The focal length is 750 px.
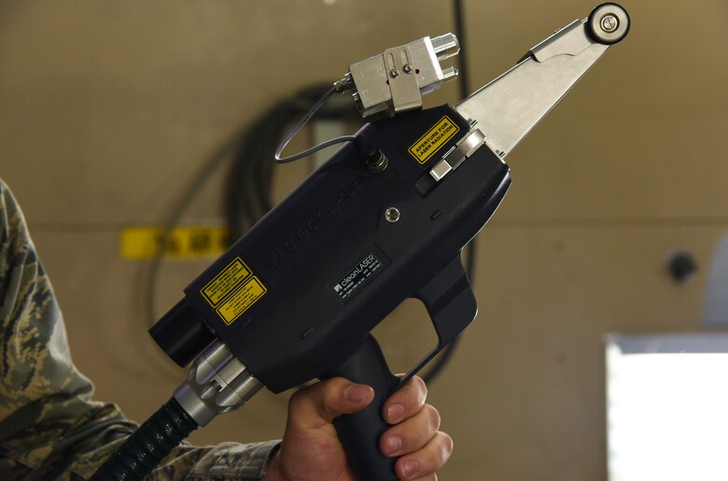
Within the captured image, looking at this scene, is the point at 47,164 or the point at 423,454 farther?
the point at 47,164

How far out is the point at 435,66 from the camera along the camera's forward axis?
0.70 m

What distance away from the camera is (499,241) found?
1.75 meters

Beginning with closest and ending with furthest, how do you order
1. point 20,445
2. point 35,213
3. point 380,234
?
point 380,234, point 20,445, point 35,213

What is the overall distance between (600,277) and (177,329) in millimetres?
1278

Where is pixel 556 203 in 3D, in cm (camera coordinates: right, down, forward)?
(45, -9, 175)

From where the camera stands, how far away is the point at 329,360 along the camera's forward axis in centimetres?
70

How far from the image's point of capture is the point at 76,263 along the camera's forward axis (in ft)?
5.41

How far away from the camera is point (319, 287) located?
0.68 m

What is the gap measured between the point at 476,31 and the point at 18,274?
119 cm

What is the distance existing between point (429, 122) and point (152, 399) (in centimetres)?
119

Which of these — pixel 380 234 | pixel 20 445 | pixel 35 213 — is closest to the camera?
pixel 380 234

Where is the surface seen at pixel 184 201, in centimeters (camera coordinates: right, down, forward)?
(-40, -9, 167)

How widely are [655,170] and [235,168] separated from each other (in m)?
0.97

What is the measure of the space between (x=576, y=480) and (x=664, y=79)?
0.95m

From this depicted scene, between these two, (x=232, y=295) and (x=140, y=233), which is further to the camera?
(x=140, y=233)

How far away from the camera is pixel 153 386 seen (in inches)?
65.5

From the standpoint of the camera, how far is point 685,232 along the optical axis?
1757mm

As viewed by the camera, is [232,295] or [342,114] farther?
[342,114]

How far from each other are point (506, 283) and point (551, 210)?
0.20 meters

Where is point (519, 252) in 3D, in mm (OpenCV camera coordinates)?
(362, 28, 1750)

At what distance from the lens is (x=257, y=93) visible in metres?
1.70

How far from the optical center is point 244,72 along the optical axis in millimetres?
1694
